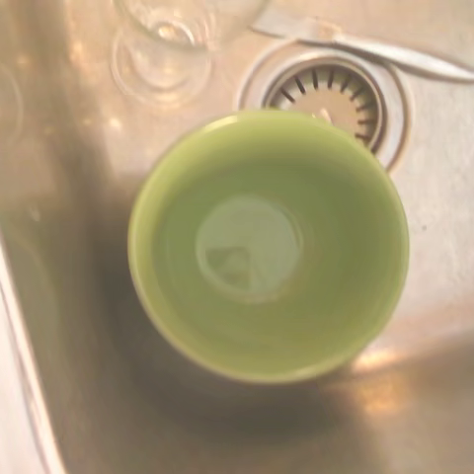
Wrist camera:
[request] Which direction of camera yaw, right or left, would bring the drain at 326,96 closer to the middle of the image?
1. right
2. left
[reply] 1
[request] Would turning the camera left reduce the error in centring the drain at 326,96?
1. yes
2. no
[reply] 2
